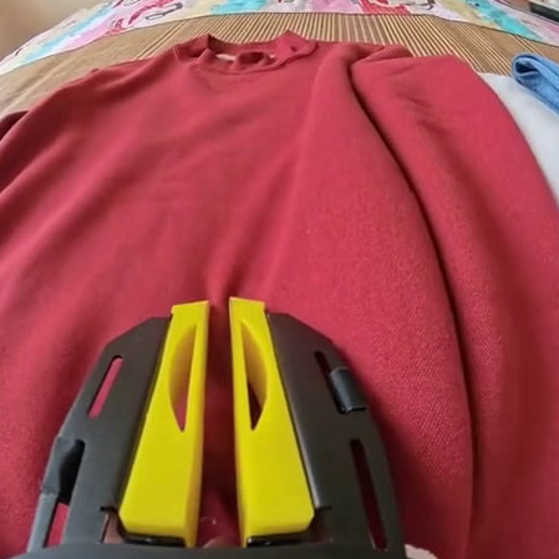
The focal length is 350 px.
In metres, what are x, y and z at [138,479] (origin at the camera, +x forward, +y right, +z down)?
(0.058, -0.027, 0.040)

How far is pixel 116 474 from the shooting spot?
58 mm

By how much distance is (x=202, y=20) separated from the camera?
720mm

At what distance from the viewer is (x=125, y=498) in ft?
0.177

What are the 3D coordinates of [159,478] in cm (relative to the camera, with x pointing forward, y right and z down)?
(5.9, -2.3, 4.0)

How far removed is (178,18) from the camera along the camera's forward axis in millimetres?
781

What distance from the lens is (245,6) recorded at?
0.784 metres

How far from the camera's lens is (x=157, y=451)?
65 millimetres

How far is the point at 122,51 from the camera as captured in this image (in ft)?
2.074

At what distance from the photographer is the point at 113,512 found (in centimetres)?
5.2

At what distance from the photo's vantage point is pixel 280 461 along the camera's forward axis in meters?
0.068

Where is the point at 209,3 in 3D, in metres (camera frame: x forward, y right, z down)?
(0.875, -0.169, -0.851)
